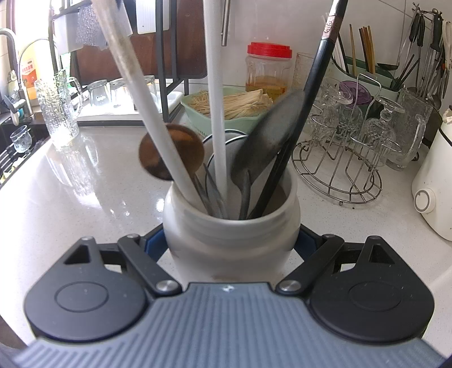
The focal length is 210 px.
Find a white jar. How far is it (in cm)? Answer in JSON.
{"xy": [209, 248], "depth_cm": 8.4}
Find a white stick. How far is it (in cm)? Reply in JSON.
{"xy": [145, 101], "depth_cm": 6.4}
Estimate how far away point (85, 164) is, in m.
0.314
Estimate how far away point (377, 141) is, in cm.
28.8
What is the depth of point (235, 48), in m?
0.425
